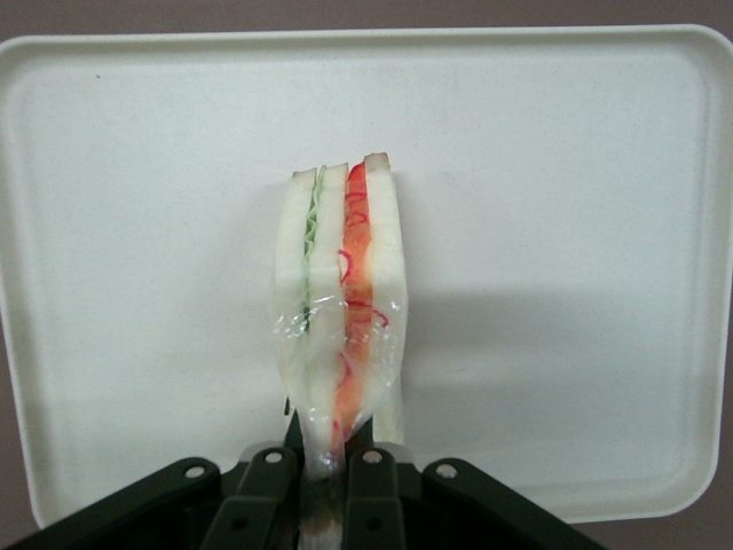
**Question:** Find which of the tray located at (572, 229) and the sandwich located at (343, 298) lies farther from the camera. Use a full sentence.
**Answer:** Looking at the tray located at (572, 229) and the sandwich located at (343, 298), the one further back is the tray.

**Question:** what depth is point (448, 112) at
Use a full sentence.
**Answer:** Point (448, 112) lies at roughly 22.9 cm from the camera.

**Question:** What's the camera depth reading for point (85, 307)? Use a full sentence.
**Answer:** The distance from the camera to point (85, 307) is 23.2 cm.

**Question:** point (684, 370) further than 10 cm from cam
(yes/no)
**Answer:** Yes.

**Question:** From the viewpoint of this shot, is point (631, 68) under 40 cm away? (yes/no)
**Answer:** Yes.

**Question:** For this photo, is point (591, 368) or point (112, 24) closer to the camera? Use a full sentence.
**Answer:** From the camera's viewpoint, the closer of point (591, 368) and point (112, 24) is point (112, 24).

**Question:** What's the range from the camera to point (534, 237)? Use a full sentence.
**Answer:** Along the camera's viewing axis, point (534, 237) is 24.0 cm out.

